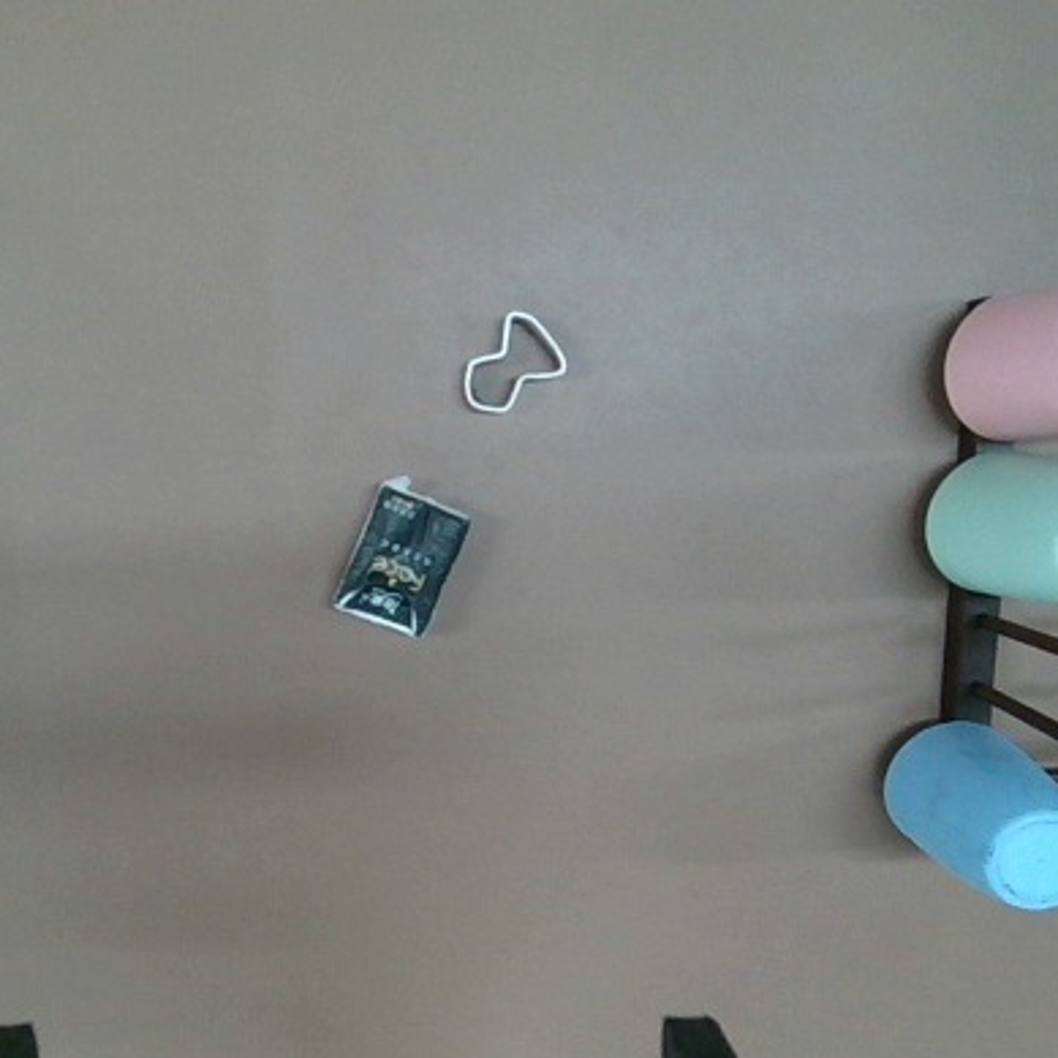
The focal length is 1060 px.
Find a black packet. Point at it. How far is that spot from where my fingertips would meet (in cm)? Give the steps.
Where the fingertips would meet: at (353, 1040), depth: about 16.4 cm
Black packet: at (412, 537), depth: about 59.2 cm
Ahead = object depth - fingertip depth = 59.2 - 16.4 = 42.8 cm
Right of the fingertips: about 0.5 cm
Down from the fingertips: about -12.7 cm
Distance = sqrt(ahead^2 + right^2 + down^2) = sqrt(42.8^2 + 0.5^2 + (-12.7)^2) = 44.6 cm
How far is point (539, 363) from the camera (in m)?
0.58
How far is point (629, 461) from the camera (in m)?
0.59
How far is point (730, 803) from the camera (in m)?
0.63
